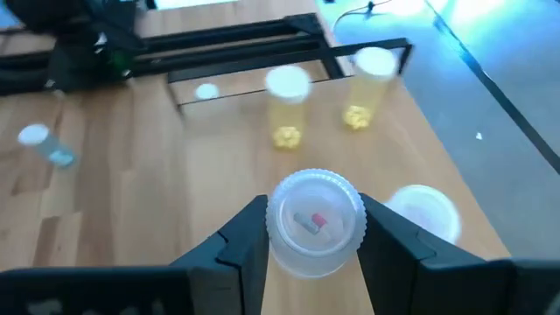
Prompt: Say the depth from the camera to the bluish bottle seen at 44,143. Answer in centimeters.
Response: 32.7

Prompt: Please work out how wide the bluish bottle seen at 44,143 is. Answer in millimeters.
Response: 30

